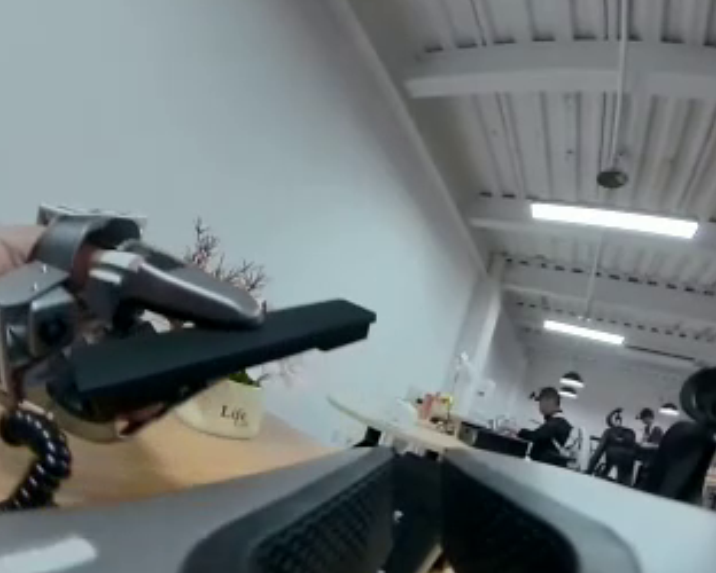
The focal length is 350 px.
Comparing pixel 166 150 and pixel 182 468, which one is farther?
pixel 166 150

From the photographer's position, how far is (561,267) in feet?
13.184

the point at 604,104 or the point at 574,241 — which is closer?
the point at 604,104

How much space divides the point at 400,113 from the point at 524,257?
2.945 metres

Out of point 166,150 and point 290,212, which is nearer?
point 166,150

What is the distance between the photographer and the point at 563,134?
218.4cm

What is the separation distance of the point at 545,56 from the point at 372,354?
2342mm

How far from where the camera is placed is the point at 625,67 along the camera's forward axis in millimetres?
1269

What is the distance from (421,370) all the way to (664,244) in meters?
2.727

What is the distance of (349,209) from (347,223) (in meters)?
0.088

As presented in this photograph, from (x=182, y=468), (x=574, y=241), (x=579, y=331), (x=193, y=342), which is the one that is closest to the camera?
(x=193, y=342)

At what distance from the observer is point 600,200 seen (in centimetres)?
263.5

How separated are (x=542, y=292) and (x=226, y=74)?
13.778 ft

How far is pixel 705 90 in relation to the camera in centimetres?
105.6

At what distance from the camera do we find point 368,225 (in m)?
2.319

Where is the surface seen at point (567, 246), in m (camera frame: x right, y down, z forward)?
(2.426, -0.470, 3.532)

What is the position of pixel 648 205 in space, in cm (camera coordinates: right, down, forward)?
(252.1, -72.5, 233.9)

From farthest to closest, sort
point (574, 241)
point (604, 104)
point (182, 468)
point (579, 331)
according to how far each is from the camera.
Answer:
point (579, 331)
point (574, 241)
point (604, 104)
point (182, 468)

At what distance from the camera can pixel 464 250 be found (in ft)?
12.394

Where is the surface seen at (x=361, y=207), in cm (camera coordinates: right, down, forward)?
(1.6, -51.5, 222.4)

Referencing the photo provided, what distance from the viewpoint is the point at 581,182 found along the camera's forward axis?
255.0 centimetres

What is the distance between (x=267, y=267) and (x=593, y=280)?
3638 mm

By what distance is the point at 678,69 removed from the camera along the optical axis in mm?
1097
